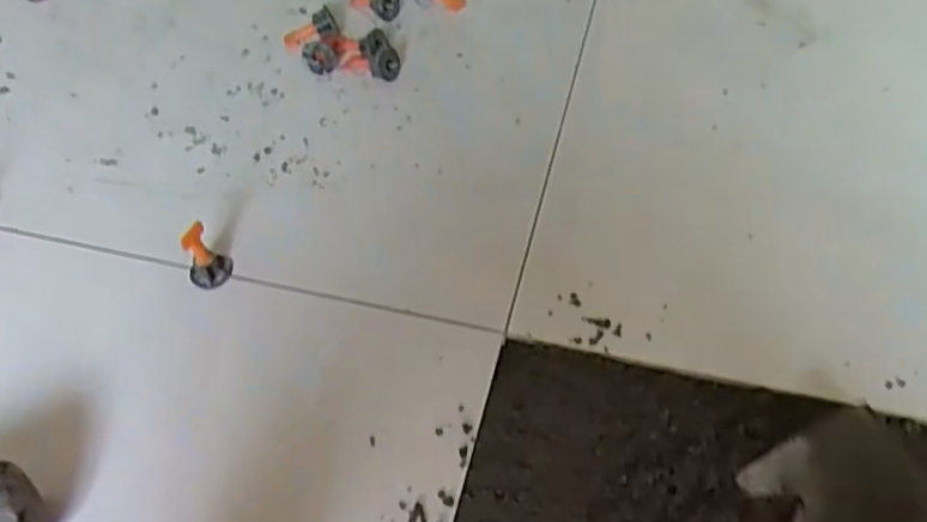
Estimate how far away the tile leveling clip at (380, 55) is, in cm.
76.8
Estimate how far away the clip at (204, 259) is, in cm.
60.4
